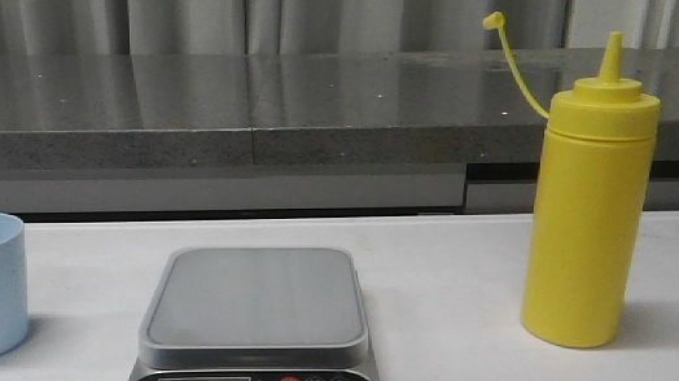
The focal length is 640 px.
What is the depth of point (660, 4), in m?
1.162
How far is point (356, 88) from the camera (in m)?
1.280
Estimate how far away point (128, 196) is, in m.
0.663
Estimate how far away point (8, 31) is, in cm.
125.8
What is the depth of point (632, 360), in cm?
41.7
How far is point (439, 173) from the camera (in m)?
0.657
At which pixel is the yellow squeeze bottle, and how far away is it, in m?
(592, 176), 0.389 m
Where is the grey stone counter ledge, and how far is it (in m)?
(360, 108), 1.291 m
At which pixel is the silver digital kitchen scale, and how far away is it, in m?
(255, 355), 0.389 m
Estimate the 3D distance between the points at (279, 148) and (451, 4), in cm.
78.8
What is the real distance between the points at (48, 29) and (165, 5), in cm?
22.5
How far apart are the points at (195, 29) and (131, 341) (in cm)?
92.6
